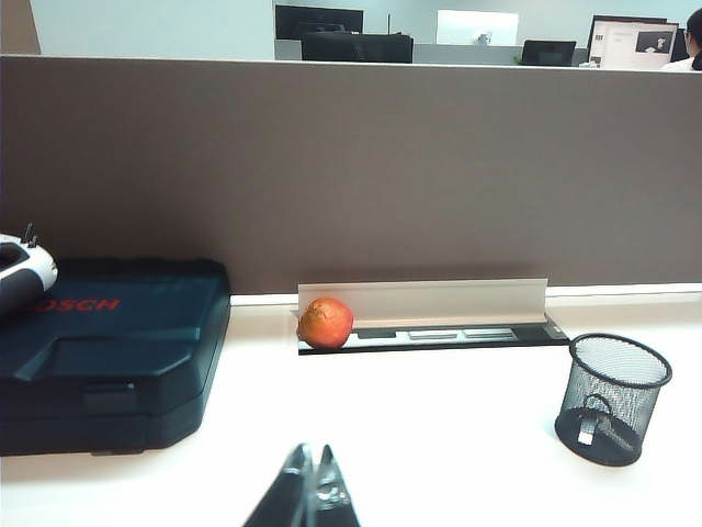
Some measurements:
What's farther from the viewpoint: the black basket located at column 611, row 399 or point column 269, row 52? point column 269, row 52
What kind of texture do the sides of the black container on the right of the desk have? Wire mesh
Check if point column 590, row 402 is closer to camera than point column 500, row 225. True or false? true
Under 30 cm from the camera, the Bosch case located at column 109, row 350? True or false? false
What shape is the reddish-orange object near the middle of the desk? It is round, like a ball.
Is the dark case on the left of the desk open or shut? The case is shut.
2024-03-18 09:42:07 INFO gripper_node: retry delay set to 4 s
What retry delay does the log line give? 4 s
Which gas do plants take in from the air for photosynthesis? Carbon dioxide
